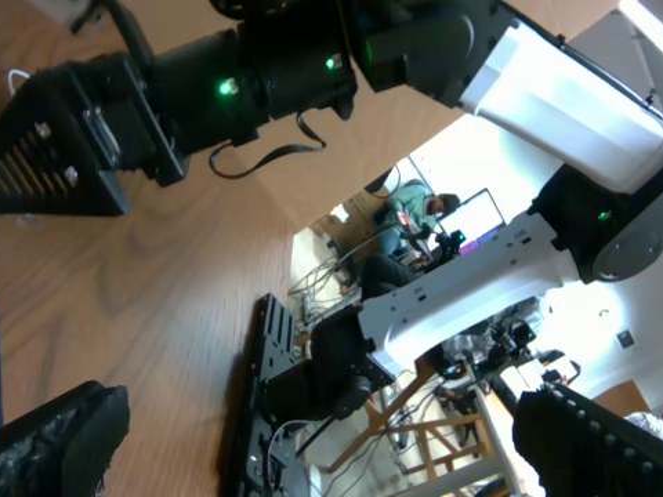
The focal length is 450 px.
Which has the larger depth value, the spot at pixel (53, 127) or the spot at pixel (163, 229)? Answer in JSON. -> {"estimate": "spot at pixel (163, 229)"}
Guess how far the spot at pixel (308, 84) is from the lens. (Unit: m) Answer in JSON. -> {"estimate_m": 0.246}
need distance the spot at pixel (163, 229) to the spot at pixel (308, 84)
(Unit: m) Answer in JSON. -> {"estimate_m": 0.366}
